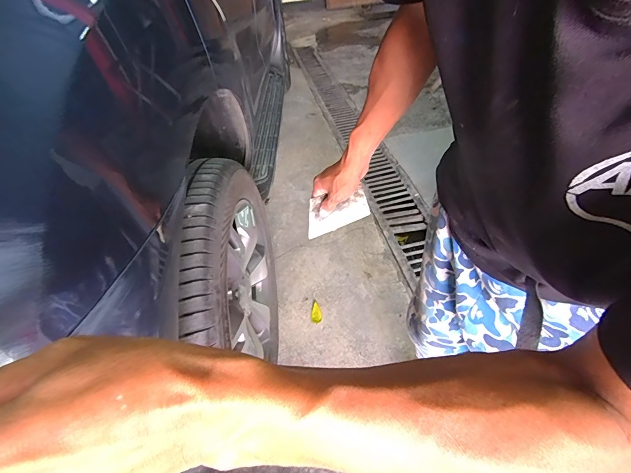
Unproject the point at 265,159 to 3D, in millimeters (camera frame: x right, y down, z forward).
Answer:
(-237, -367, 1571)

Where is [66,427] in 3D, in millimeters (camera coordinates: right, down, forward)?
(-100, 77, 132)

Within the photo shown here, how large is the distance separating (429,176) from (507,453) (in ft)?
6.409

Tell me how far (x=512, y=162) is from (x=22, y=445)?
12.77 inches

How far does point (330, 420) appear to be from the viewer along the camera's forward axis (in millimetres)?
166

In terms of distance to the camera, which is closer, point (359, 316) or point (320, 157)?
point (359, 316)

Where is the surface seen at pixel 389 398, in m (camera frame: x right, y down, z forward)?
(0.039, 0.085, 0.175)

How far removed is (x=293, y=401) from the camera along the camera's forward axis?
0.537 feet

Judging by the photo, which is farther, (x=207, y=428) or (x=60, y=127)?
(x=60, y=127)

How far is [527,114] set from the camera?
22.2cm

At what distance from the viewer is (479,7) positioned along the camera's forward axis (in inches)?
8.76

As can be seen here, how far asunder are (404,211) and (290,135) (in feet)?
3.935

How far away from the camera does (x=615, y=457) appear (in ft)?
0.536

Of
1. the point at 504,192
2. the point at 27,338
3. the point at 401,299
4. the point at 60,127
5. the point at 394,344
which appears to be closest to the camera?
the point at 27,338

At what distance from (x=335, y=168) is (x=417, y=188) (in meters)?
1.425

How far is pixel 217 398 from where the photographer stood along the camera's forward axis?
15.8 cm

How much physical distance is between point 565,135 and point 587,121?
0.012 metres

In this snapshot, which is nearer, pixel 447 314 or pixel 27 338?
pixel 27 338

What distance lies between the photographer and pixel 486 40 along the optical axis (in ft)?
0.740

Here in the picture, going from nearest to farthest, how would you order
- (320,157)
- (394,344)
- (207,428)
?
(207,428) < (394,344) < (320,157)

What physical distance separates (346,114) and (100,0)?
2240 mm

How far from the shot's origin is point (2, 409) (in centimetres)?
13.0

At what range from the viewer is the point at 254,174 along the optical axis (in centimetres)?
147.5
